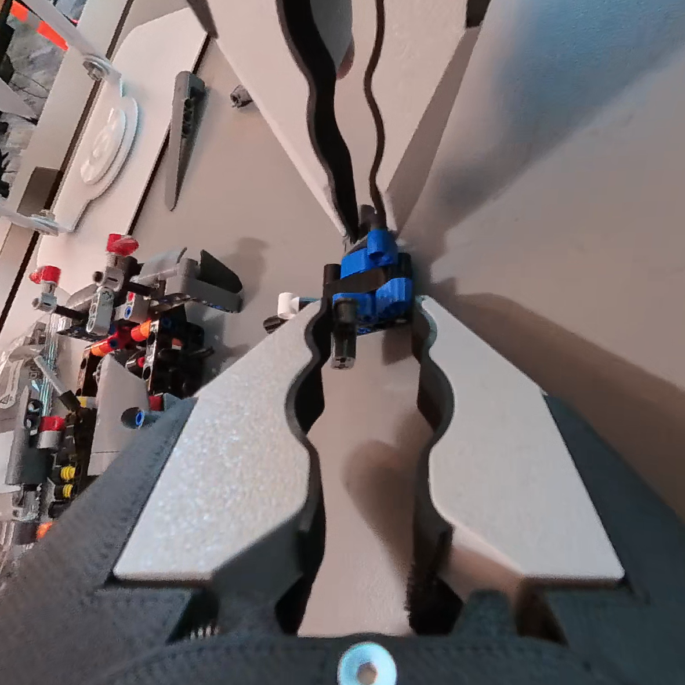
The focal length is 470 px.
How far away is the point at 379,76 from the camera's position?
4.42 inches

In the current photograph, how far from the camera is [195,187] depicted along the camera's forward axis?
0.934ft

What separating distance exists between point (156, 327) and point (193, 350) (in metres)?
0.019

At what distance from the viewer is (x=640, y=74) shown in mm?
128

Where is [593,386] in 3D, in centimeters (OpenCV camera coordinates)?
(6.5, 1.1, 11.6)

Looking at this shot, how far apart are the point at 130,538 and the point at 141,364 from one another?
16.5 centimetres

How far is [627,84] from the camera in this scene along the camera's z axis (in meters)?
0.130

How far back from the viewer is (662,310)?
0.110m

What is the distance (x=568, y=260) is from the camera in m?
0.128

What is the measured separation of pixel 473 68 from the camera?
6.64 inches

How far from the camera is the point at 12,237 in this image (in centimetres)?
52.8

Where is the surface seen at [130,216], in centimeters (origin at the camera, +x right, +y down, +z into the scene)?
(-14.1, -8.5, 32.5)

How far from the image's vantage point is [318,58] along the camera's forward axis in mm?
123

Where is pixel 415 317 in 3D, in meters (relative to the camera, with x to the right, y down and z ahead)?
(0.020, -0.007, 0.125)
